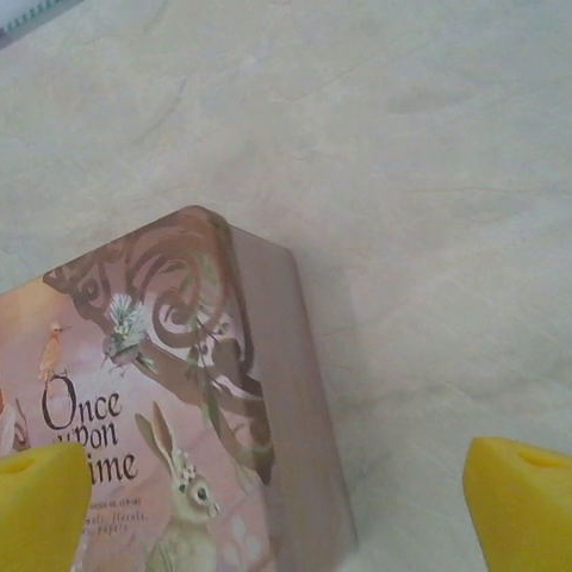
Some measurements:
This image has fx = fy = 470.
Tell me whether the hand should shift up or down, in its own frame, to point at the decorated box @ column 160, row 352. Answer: down
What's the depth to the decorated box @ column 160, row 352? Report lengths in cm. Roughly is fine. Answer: 20
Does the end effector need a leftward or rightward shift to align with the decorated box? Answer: left
